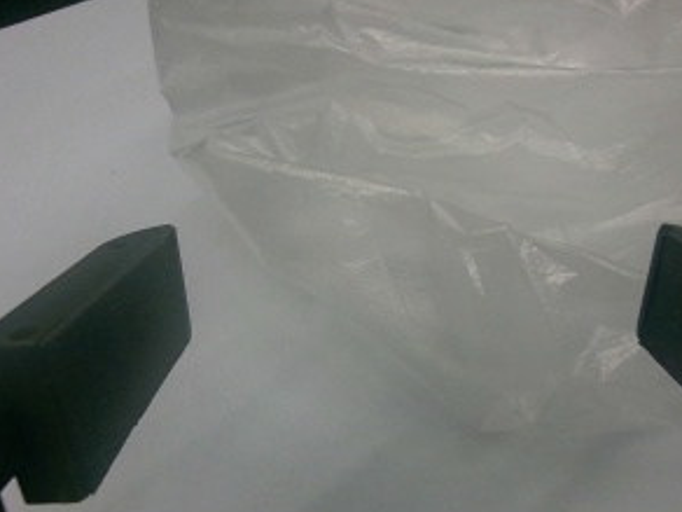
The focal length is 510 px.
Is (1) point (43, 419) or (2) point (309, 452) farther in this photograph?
(2) point (309, 452)

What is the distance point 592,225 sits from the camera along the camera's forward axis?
128 mm

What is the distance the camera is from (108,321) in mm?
78

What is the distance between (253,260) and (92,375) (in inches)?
4.00

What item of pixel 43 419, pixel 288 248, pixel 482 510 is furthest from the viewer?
pixel 288 248

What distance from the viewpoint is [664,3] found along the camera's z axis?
9.8 centimetres

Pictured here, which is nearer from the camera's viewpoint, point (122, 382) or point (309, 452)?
point (122, 382)

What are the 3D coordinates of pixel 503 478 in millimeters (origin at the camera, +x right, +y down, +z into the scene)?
(38, 51, 114)

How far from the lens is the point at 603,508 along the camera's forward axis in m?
0.106

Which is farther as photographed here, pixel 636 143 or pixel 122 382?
pixel 636 143

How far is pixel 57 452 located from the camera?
6.9cm

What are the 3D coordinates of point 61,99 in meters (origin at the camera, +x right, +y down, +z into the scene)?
(-0.146, -0.082, 0.276)

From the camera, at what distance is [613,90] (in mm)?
106

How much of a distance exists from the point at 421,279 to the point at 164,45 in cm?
9.7

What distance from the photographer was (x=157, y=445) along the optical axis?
13.2 centimetres

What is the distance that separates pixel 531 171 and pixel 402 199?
32mm

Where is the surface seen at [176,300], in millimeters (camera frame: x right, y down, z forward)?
(-30, 8, 97)

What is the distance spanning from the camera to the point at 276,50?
126 mm

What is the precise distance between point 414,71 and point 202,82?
0.062m

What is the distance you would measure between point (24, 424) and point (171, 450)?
69 millimetres

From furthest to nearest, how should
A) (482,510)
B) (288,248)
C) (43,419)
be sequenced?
1. (288,248)
2. (482,510)
3. (43,419)

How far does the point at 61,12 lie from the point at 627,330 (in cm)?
41.3

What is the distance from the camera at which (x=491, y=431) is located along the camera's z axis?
119mm
